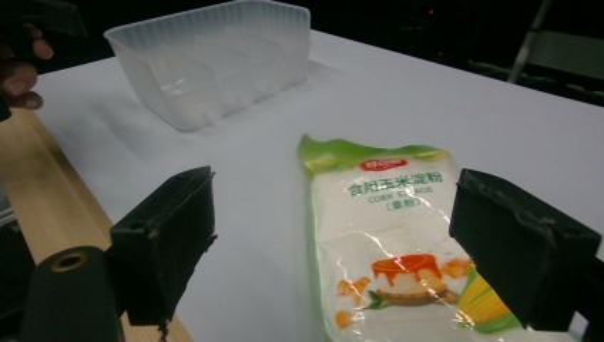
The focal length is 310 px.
I'd like to know which is nearer the camera: point 373,109 or the bag at pixel 388,214.
Answer: the bag at pixel 388,214
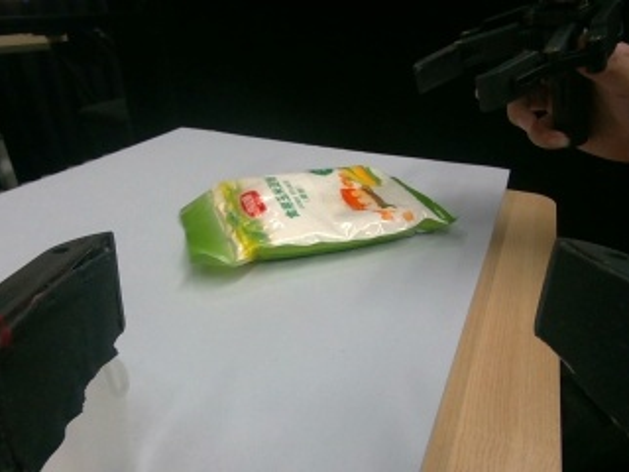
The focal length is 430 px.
I'd like to know which is nearer the camera: point 435,311 or the bag at pixel 315,211.
Answer: point 435,311
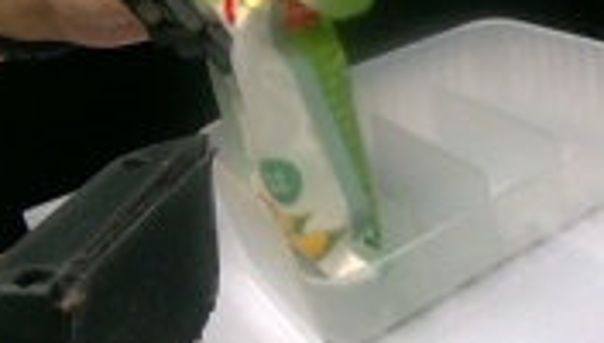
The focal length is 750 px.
I'd like to know which is nearer the camera: the bin at pixel 509,149 or the bag at pixel 293,128.
Answer: the bag
